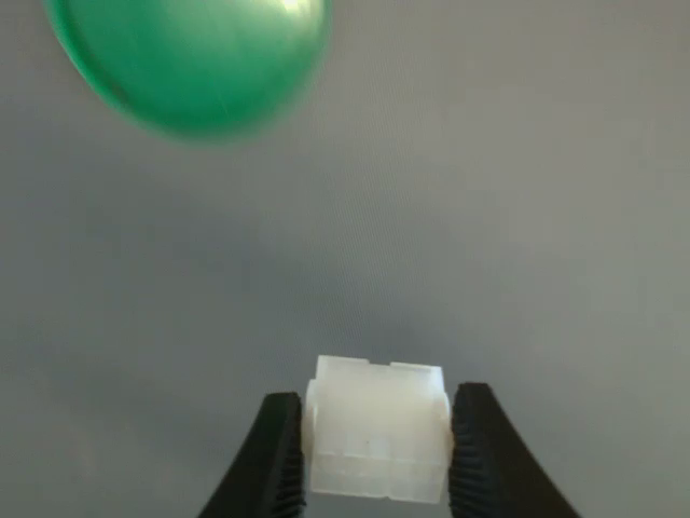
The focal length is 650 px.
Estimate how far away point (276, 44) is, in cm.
21.4
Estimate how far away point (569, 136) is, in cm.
22.4
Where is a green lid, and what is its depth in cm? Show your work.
Position in the image: (202, 67)
Edge pixels: (77, 67), (312, 67)
Size in the image = 312 − 77 = 235 px
Real size ≈ 7.7 cm
Distance from the camera = focal length × real size / size in the image = 650 × 7.7 / 235 = 21.3 cm
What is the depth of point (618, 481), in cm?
26.6
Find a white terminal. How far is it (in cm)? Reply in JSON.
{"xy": [377, 441], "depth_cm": 11.6}
